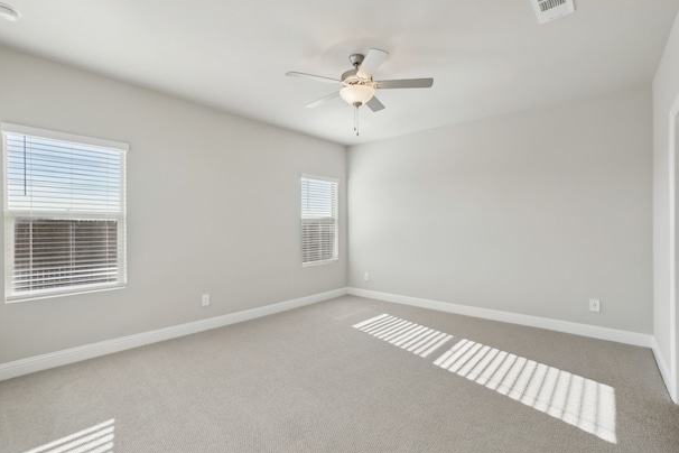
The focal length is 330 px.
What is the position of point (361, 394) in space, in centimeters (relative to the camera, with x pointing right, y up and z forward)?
(16, -124, 242)

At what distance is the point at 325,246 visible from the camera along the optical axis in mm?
5510

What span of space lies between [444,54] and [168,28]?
83.9 inches

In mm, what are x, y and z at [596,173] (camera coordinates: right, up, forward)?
(2798, 578, 3605)

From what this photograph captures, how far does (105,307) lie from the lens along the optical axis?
314 centimetres

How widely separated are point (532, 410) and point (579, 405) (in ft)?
1.17

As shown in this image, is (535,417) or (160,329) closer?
(535,417)

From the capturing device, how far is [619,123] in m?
3.48

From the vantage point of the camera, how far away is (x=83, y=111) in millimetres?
3030

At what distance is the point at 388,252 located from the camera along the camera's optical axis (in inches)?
210

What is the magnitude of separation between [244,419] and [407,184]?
12.9 ft

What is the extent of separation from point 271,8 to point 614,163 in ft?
12.1

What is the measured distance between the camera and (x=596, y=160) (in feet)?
11.8

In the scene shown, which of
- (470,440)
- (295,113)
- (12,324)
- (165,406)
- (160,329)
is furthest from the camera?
(295,113)

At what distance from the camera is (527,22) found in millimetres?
2334

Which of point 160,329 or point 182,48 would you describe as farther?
point 160,329

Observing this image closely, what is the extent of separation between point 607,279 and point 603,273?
0.26 feet

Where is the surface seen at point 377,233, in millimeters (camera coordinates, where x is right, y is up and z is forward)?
(622, -123, 5470)

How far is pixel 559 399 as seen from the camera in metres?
2.31

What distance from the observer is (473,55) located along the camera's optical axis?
277cm

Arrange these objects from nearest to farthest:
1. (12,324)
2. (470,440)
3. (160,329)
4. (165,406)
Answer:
(470,440) < (165,406) < (12,324) < (160,329)

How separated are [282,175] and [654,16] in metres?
3.95

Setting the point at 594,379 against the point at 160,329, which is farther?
the point at 160,329
